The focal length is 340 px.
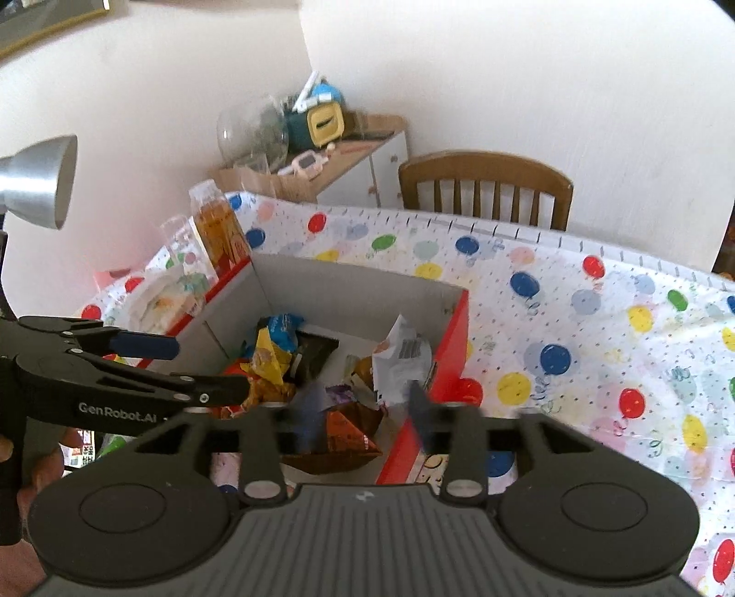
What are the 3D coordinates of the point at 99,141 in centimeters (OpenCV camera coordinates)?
(-58.9, -36.9, 53.3)

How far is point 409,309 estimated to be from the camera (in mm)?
345

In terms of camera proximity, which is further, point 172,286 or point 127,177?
point 127,177

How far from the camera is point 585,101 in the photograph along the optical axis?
0.740 meters

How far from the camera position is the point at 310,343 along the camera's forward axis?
38.3 cm

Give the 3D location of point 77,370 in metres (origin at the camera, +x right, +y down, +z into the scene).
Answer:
(-0.124, 0.028, 0.109)

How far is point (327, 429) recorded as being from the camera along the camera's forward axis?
26.2cm

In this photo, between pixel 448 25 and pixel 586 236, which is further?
pixel 586 236

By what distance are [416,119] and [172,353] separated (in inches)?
44.23

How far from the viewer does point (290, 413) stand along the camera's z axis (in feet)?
0.296

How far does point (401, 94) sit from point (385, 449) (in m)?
1.129

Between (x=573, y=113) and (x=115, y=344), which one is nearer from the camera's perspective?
(x=115, y=344)

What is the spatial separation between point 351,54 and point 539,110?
2.174 ft

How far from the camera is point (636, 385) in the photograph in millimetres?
284

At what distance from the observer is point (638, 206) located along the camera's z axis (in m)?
0.846

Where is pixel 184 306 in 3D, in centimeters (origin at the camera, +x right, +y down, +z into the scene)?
(-24.3, 0.0, 42.5)

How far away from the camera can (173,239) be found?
0.483 m

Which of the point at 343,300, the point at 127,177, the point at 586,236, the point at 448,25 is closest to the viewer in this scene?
the point at 343,300

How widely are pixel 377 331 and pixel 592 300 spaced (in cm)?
29.1

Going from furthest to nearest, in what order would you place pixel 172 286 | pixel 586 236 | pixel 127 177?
1. pixel 586 236
2. pixel 127 177
3. pixel 172 286

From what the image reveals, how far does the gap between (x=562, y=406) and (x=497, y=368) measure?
0.272 ft

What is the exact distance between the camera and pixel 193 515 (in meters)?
0.045

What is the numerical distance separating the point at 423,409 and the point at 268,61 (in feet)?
3.894
